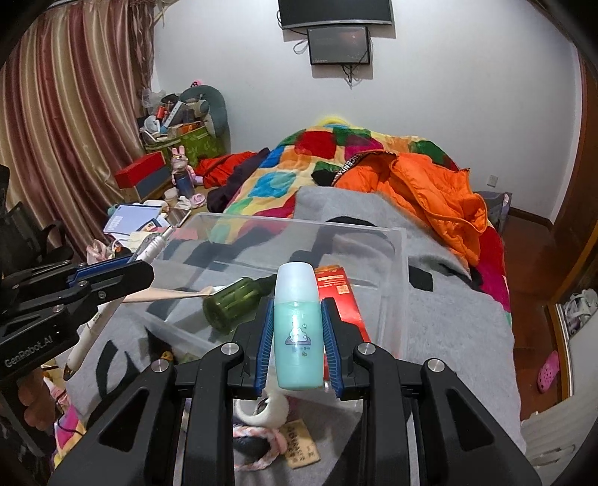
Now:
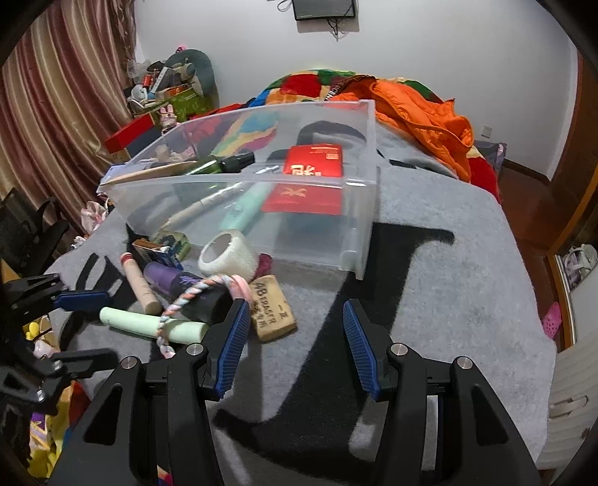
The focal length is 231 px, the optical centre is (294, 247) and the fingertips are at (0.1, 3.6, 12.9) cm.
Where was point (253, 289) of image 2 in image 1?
[286, 434]
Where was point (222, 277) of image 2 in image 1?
[264, 433]
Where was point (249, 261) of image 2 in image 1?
[282, 413]
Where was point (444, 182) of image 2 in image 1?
[457, 305]
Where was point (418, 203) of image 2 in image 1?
[431, 340]
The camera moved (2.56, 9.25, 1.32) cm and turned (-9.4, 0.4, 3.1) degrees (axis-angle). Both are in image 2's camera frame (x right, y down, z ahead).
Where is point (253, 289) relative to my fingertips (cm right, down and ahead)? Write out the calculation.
In image 1: (286, 434)
Lens distortion: too large to triangulate
Depth ~ 14.6 cm
Right of the camera = (x - centre x) * depth / focal length = (253 - 294) * 14.6 / 231 = -2.6 cm
Down from the camera = (y - centre y) * depth / focal length = (289 - 247) * 14.6 / 231 = 2.7 cm
From the fingertips = (right, down, depth) - fingertips = (-2.6, 2.7, 14.6) - (0.1, 3.6, 12.9) = (-2.7, -0.9, 1.7) cm
Between the fingers? no
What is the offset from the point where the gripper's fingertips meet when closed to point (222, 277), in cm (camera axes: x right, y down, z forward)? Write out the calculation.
In image 1: (264, 433)
Lens distortion: too large to triangulate
Depth ~ 12.7 cm
Right of the camera ~ -4.1 cm
Down from the camera ~ 1.7 cm
From the fingertips = (right, down, depth) - fingertips = (-4.1, 1.7, 12.7) - (0.1, 3.6, 12.9) = (-4.2, -1.9, -0.2) cm
Between the fingers? no
